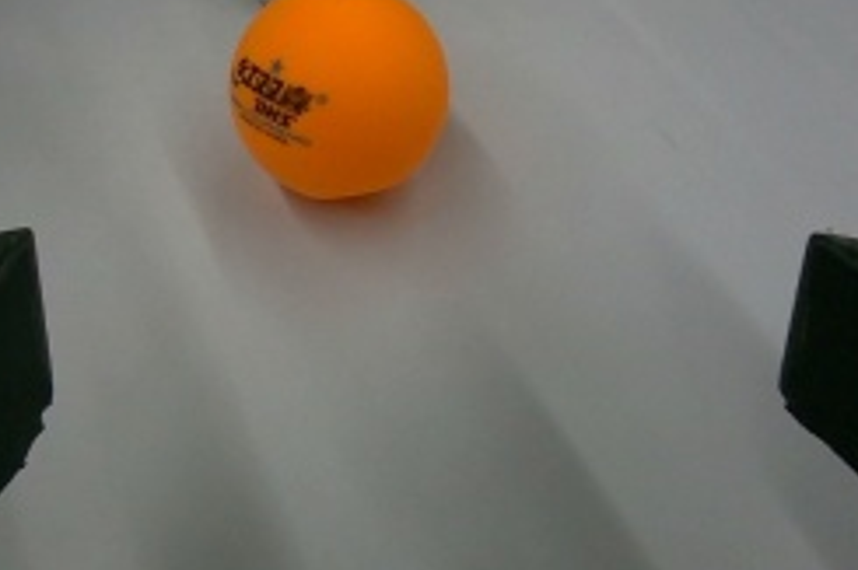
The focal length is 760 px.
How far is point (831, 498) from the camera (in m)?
0.121
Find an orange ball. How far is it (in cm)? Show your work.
Pixel: (337, 64)
Endpoints: (232, 89), (446, 89)
Size in the image = 446 - 232 = 214 px
True size ≈ 3.7 cm
Depth = focal length * true size / size in the image = 760 * 3.7 / 214 = 13.1 cm
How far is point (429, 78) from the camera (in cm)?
12.8
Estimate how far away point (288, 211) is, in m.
0.151
